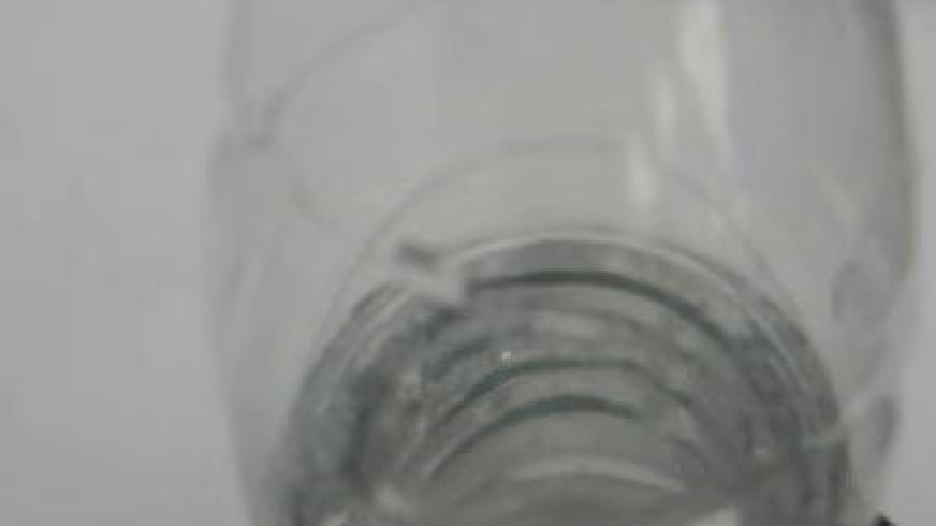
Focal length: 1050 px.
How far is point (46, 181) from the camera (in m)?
0.265
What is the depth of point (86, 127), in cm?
28.2
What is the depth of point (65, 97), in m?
0.293
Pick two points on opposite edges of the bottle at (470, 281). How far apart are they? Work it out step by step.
Real span ≈ 15.6 cm
Edges: (215, 281), (909, 281)
Span in pixels = 909 − 215 = 694 px
